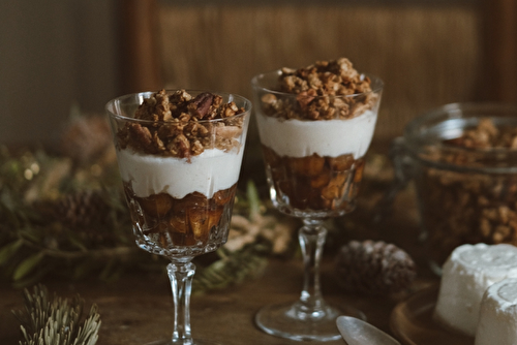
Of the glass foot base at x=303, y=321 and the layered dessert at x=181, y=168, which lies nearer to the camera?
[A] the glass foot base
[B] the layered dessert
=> [B] the layered dessert
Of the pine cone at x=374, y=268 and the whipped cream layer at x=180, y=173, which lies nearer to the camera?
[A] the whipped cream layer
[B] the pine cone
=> [A] the whipped cream layer
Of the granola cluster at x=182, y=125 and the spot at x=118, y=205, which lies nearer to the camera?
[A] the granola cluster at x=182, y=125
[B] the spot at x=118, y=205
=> [A] the granola cluster at x=182, y=125
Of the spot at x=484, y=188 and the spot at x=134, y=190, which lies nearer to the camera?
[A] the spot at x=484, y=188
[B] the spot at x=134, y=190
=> [B] the spot at x=134, y=190
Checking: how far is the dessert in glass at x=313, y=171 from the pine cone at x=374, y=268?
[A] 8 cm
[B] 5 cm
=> [A] 8 cm
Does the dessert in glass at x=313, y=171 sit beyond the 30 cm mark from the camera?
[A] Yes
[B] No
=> [A] Yes
